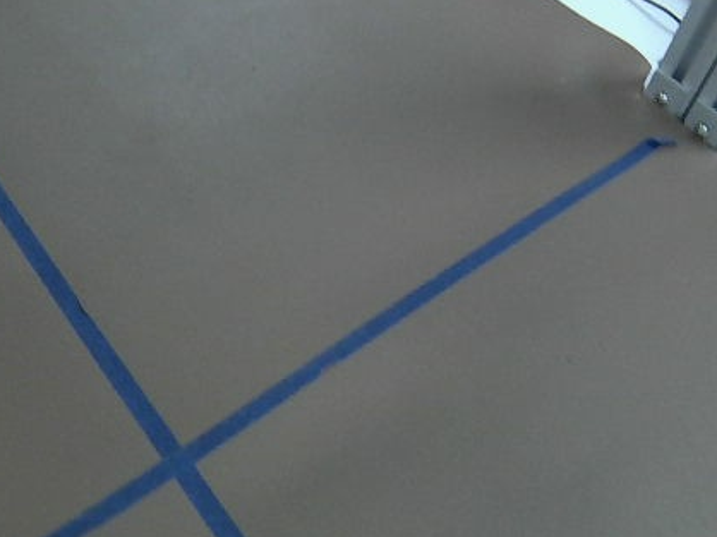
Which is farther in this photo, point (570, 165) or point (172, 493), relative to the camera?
point (570, 165)

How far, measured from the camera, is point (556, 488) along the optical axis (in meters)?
0.36

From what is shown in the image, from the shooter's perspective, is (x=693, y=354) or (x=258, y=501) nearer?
(x=258, y=501)

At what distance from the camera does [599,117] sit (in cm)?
51.0

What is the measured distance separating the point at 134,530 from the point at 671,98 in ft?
1.33

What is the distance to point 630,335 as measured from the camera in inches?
16.41

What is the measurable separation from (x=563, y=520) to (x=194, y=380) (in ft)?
0.60

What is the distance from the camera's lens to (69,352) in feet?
1.25

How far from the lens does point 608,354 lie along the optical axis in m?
0.41

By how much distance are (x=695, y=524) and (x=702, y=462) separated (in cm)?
3.2

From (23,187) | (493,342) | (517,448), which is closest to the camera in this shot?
(517,448)

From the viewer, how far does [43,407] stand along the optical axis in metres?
0.36

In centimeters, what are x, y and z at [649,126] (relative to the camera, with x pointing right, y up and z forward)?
(18.7, 9.1, 50.9)

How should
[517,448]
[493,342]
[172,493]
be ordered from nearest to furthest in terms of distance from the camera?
[172,493] < [517,448] < [493,342]

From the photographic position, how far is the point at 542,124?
1.650 ft

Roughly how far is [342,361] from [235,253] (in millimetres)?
85

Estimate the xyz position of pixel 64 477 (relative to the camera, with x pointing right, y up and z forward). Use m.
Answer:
(-0.128, -0.091, 0.346)

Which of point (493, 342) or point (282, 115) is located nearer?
point (493, 342)

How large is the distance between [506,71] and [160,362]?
0.30 metres

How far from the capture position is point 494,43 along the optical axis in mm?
544

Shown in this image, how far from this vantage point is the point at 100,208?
0.43 m

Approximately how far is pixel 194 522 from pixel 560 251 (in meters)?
0.24

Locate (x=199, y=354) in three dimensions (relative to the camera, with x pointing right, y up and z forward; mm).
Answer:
(-77, -42, 387)
